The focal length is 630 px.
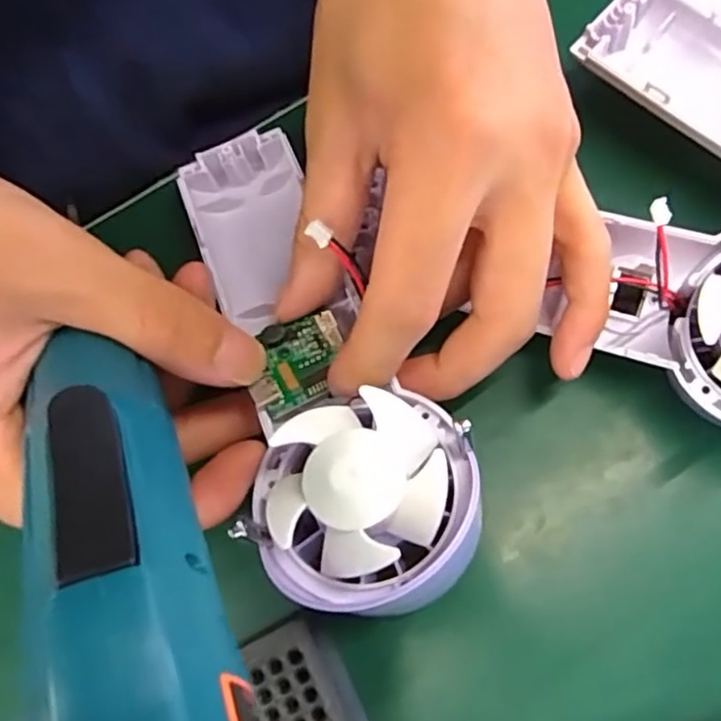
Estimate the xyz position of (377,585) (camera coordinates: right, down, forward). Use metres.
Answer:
(0.005, 0.061, 0.170)

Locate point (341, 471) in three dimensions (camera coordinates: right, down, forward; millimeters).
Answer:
(-4, 28, 163)

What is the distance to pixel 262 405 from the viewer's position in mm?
197

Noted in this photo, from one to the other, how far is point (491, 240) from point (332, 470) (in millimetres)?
72

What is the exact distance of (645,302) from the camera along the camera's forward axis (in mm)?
195

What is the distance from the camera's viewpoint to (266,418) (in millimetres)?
196

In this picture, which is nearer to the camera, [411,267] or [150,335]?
[411,267]

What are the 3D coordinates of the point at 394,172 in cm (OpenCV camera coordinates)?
(0.9, -4.4, 15.3)

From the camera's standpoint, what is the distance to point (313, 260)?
0.195 metres

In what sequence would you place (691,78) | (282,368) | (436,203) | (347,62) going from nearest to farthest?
1. (436,203)
2. (347,62)
3. (282,368)
4. (691,78)

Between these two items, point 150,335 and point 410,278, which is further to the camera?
point 150,335

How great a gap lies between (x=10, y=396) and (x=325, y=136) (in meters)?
0.105

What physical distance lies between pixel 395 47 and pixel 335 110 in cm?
3.1

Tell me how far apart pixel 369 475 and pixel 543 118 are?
99 mm

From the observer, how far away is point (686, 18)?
218 millimetres

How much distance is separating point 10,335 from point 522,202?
0.131m

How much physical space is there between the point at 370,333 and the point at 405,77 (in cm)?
6.1

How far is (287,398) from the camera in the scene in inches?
7.78

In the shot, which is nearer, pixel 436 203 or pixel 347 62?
pixel 436 203

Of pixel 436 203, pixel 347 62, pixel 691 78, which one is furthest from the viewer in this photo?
pixel 691 78

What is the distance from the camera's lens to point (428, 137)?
0.478ft

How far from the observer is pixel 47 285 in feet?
0.548

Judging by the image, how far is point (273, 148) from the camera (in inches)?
9.79
